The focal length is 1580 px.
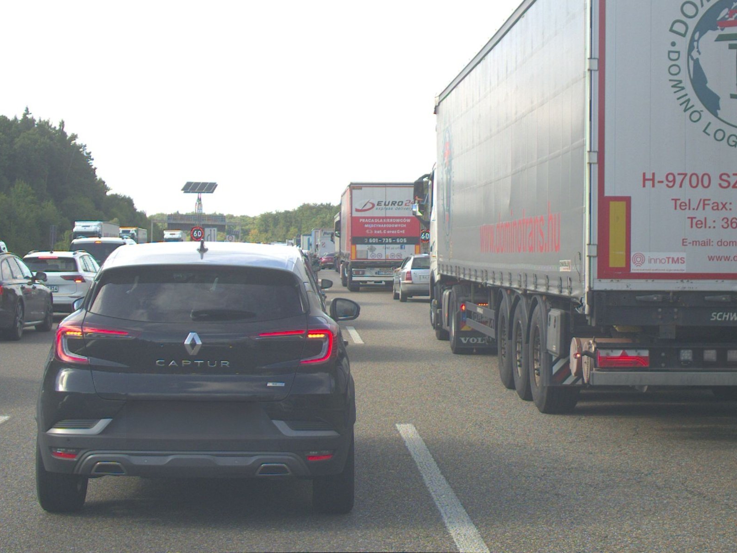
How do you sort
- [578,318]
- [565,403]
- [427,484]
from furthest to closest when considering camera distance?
[565,403] > [578,318] > [427,484]

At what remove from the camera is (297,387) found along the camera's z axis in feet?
27.9

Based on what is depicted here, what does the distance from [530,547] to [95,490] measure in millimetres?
2598

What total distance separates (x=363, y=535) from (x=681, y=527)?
72.7 inches

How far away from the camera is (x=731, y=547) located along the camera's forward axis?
835 cm

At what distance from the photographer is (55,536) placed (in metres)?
8.36

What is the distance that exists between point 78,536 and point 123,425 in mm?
629

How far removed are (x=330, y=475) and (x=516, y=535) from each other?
1.09 metres

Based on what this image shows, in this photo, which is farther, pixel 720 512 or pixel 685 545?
pixel 720 512

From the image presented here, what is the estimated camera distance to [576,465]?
11.5 metres

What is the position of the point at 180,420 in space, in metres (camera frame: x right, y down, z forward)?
(-1.00, 0.76, 8.39)

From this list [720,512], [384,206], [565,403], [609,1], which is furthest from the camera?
[384,206]

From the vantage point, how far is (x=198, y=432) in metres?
8.33

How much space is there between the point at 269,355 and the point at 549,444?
15.8ft

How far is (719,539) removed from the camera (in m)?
8.60

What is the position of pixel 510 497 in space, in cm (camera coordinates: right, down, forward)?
(88, 136, 984)

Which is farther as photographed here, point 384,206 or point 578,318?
point 384,206

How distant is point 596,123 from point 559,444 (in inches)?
105

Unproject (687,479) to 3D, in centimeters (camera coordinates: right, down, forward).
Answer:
(223, 140, 1105)

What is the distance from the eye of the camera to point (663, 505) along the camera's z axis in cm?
967

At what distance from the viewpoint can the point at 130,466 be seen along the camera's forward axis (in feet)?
27.2

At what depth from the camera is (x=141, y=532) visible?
8474mm

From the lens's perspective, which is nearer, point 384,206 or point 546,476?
point 546,476
